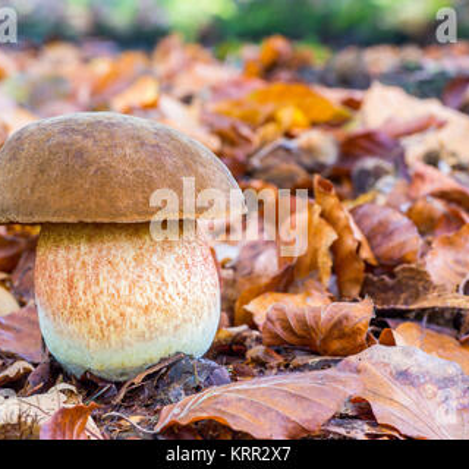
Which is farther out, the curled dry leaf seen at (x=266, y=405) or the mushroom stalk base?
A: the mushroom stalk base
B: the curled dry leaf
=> A
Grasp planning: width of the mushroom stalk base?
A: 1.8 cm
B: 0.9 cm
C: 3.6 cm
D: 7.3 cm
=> D
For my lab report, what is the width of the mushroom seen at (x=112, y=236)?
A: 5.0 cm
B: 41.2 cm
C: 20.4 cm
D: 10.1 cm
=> D
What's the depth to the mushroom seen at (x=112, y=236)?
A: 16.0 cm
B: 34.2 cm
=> B
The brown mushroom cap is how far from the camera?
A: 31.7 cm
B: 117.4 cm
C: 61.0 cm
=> A
